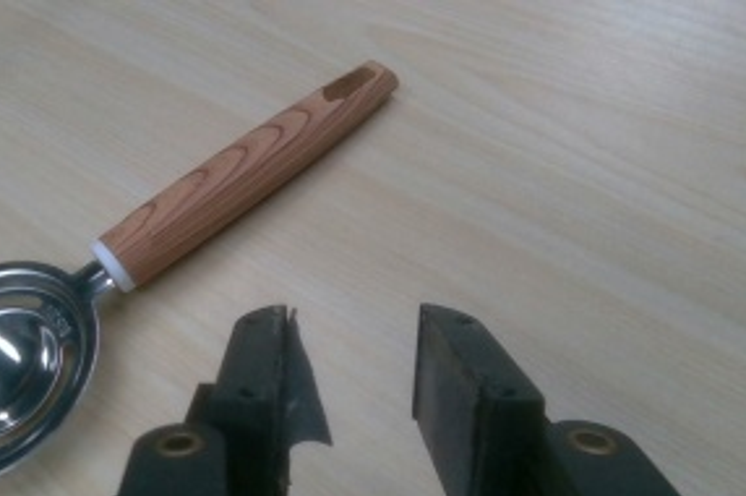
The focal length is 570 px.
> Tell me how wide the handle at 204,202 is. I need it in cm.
Roughly 1.9 cm.
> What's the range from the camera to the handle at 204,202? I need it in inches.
It's about 7.1 in away.
